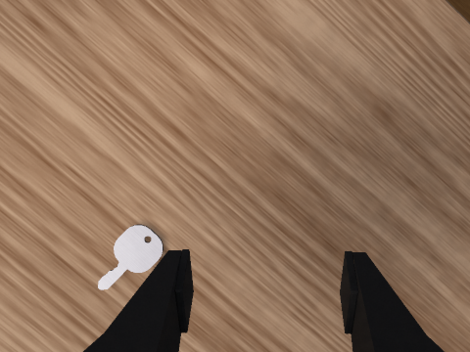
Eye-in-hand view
> Compute the lateral displacement of the key from the center of the fingertips.
A: 0.078 m right
B: 0.078 m left
B
> Tell me how far into the scene the key sits, measured from the camera.
A: 0.070 m
B: 0.148 m
C: 0.312 m
D: 0.033 m
C
> Is the spot at (7, 279) on the left or right of the gripper as seen in the photo?
A: left
B: right
A
> distance from fingertips to the spot at (154, 90)?
A: 0.330 m
B: 0.194 m
B
> Do I correct left or right to get aligned with the spot at (401, 173)?
A: left
B: right
B
> If the hand keeps moving straight where it points, how far until the fingertips are level with the spot at (7, 279)?
A: 0.042 m
B: 0.068 m
C: 0.026 m
D: 0.109 m
D
